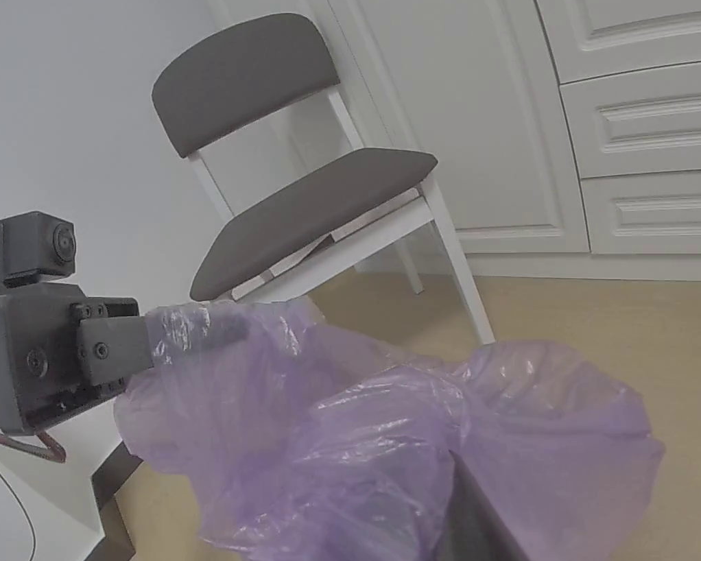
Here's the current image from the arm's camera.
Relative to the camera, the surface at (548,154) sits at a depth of 58 centimeters.
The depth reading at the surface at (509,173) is 66 centimeters.
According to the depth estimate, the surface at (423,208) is 50 centimeters from the camera.
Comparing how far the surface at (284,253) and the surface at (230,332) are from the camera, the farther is the surface at (284,253).
